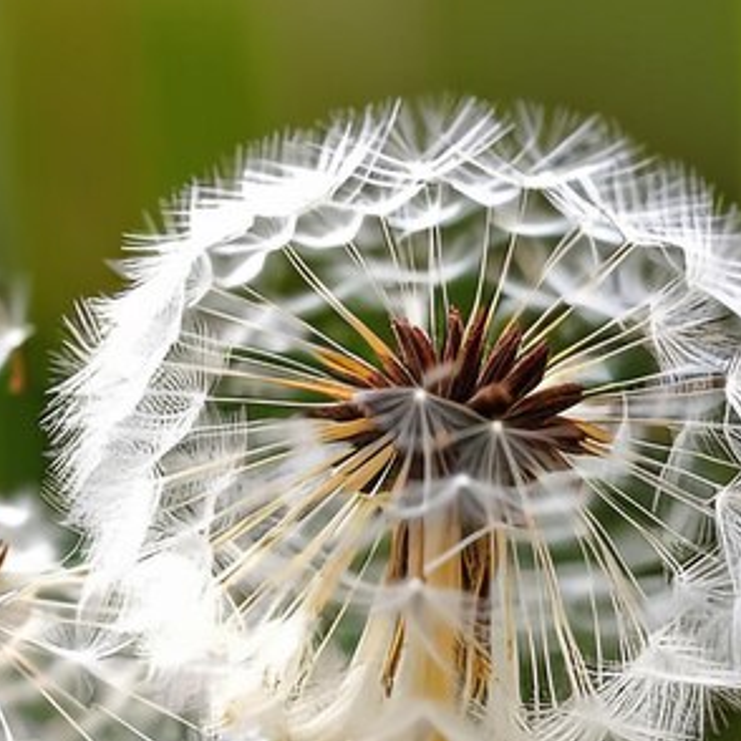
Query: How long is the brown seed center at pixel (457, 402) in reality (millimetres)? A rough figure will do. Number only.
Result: 15
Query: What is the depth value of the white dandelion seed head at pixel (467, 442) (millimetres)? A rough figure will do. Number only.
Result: 152
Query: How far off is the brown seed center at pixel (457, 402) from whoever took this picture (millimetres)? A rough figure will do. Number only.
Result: 153
